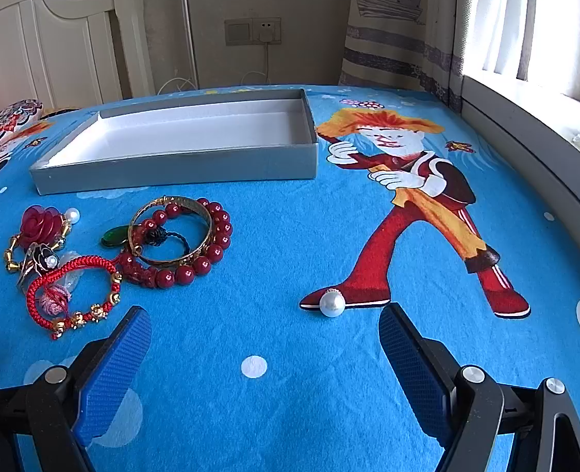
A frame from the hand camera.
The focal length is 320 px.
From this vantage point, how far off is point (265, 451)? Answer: Approximately 11.5 centimeters.
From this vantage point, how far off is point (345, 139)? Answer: Approximately 33.4 centimeters.
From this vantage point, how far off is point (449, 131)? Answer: Approximately 36.8 centimeters.
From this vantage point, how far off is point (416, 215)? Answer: Approximately 23.6 centimeters.
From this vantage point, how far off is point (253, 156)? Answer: Approximately 25.0 centimeters.
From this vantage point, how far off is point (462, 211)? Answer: Approximately 23.9 centimeters.
